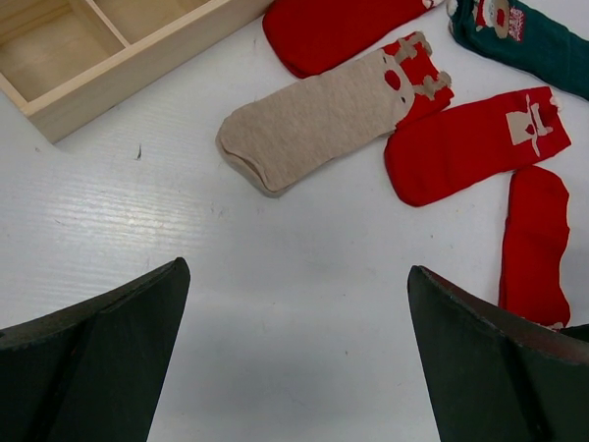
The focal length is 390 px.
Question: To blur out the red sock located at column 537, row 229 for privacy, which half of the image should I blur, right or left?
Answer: right

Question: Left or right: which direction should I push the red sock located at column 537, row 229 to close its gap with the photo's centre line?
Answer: left

